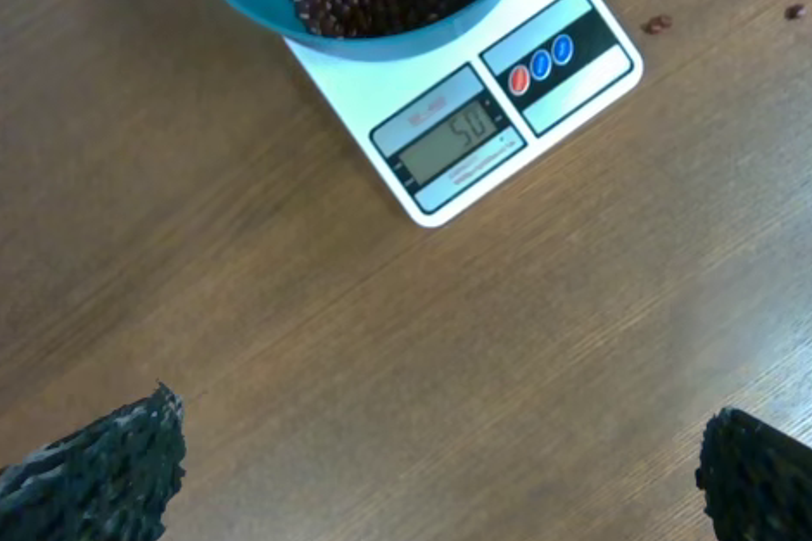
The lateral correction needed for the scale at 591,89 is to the right.
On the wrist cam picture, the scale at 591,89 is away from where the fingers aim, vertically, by 0.010 m up.
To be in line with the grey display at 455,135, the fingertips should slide 0.002 m to the right.
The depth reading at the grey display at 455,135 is 0.303 m.
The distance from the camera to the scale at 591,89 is 0.305 m.
